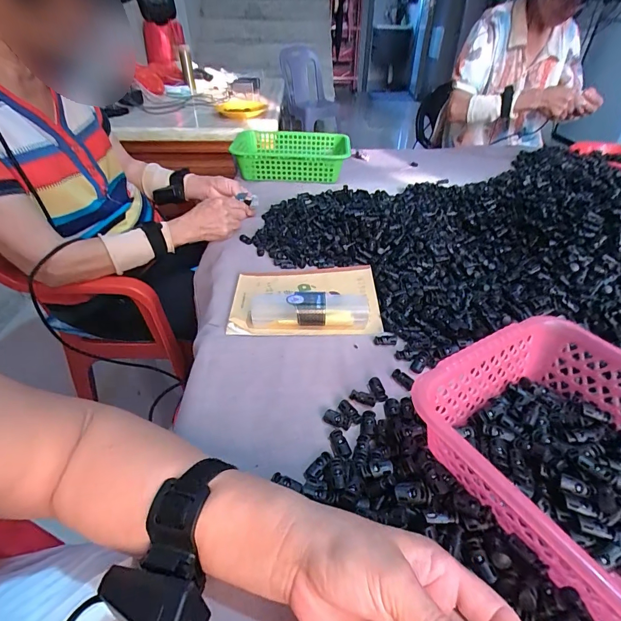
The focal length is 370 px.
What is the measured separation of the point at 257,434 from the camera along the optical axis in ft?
1.200

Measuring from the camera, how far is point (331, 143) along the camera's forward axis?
104.4 cm

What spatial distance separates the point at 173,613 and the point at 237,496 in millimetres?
67

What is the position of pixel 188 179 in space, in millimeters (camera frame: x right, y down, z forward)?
(-260, -277, 778)

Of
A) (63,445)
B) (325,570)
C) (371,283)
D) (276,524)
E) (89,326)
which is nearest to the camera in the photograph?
(325,570)

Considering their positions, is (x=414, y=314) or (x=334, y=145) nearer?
(x=414, y=314)

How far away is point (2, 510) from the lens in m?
0.248

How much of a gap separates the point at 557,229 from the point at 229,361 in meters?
0.546

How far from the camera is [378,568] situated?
0.193 meters

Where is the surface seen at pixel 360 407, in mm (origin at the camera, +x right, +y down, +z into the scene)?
(53, 103, 390)

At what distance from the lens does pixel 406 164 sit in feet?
3.514

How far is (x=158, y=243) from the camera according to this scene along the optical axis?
0.669m

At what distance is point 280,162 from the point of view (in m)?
0.906

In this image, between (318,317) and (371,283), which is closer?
(318,317)

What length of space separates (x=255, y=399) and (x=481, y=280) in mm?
405

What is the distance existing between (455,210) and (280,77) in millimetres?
2177

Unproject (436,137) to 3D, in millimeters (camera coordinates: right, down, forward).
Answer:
(467, -640, 1354)

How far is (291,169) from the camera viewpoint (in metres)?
0.921

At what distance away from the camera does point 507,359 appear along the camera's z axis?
37.0 cm

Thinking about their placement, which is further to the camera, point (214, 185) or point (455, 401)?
point (214, 185)

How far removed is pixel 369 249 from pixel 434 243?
0.359 ft

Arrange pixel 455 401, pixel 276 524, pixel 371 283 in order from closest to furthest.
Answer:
1. pixel 276 524
2. pixel 455 401
3. pixel 371 283

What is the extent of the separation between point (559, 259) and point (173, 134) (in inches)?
62.22
